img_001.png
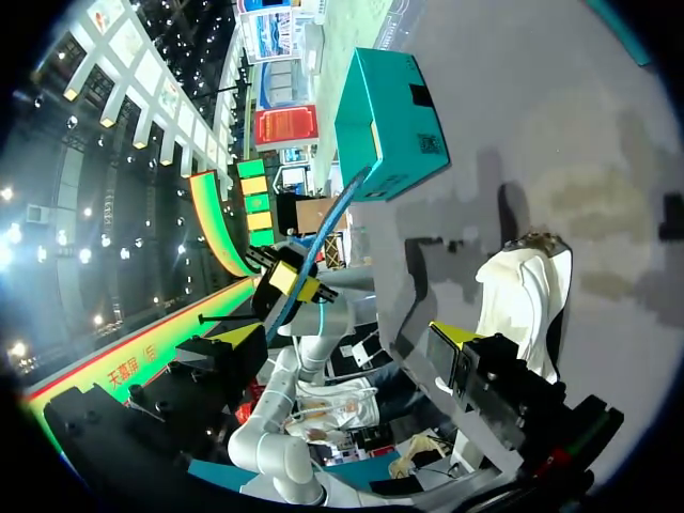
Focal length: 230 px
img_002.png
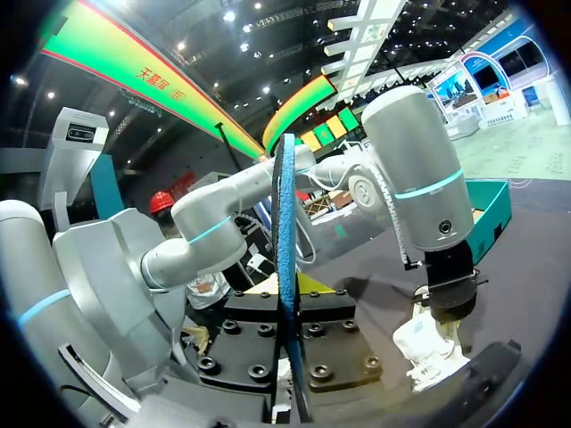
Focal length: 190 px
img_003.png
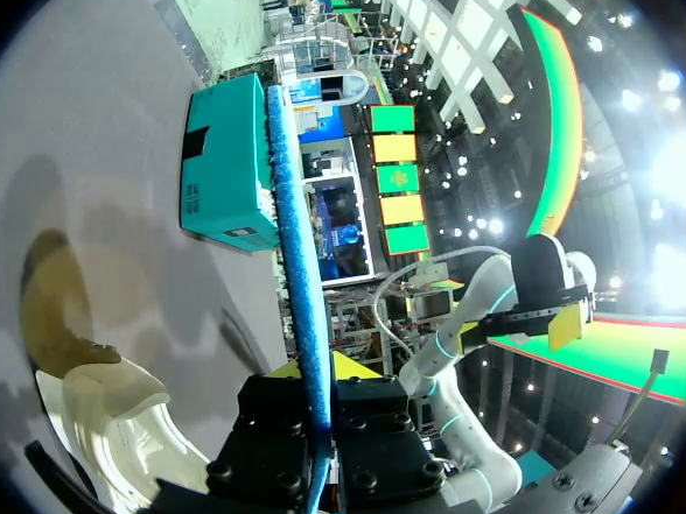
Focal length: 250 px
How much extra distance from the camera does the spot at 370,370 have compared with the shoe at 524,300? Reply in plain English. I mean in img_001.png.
1.79 meters.
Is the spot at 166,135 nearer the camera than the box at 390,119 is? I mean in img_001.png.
no
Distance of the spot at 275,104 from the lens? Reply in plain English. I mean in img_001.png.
Around 6.22 meters.
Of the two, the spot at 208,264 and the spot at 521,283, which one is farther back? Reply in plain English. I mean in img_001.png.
That's the spot at 208,264.
